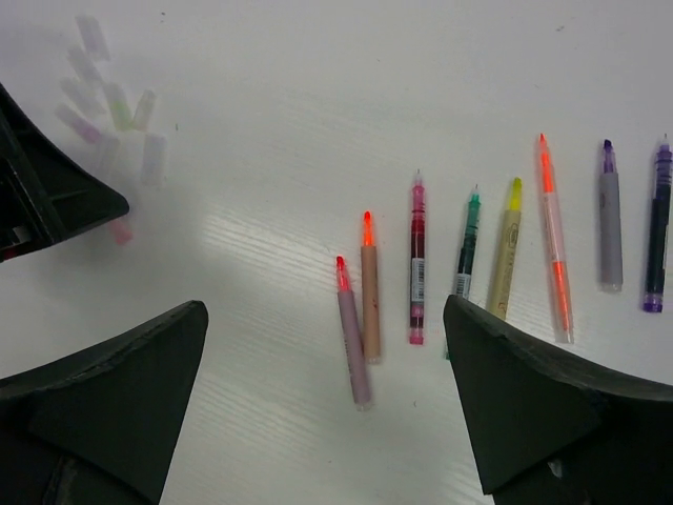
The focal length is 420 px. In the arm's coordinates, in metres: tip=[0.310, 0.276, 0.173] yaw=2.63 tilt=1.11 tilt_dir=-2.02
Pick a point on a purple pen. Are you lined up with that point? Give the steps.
Purple pen: at (347, 300)
Where the gripper would land if lowered straight down: (357, 330)
Offset right in the image ≈ -0.006 m
Offset up in the image ≈ 0.022 m
Image right, in the arm's axes = (cos(yaw), sin(yaw)) = (cos(2.63), sin(2.63)) = (-0.872, 0.490)
Image up, in the arm's axes = (-sin(yaw), cos(yaw)) = (-0.490, -0.872)
Move = offset right × image right + offset up × image up = -0.006 × (-0.872, 0.490) + 0.022 × (-0.490, -0.872) = (-0.006, -0.022) m
Goal = tip + move = (0.310, 0.276) + (-0.006, -0.022) = (0.304, 0.254) m
Distance to move = √((-0.006)² + (-0.022)²) = 0.023 m
Lined up (within 0.02 m)? 0.023 ≥ 0.02, so no
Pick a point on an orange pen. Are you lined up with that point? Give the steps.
Orange pen: at (550, 199)
Where the gripper would land if lowered straight down: (357, 330)
Offset right in the image ≈ 0.134 m
Offset up in the image ≈ 0.086 m
Image right, in the arm's axes = (cos(yaw), sin(yaw)) = (cos(2.63), sin(2.63)) = (-0.872, 0.490)
Image up, in the arm's axes = (-sin(yaw), cos(yaw)) = (-0.490, -0.872)
Move = offset right × image right + offset up × image up = 0.134 × (-0.872, 0.490) + 0.086 × (-0.490, -0.872) = (-0.159, -0.009) m
Goal = tip + move = (0.310, 0.276) + (-0.159, -0.009) = (0.151, 0.267) m
Distance to move = √((-0.159)² + (-0.009)²) = 0.159 m
Lined up (within 0.02 m)? 0.159 ≥ 0.02, so no
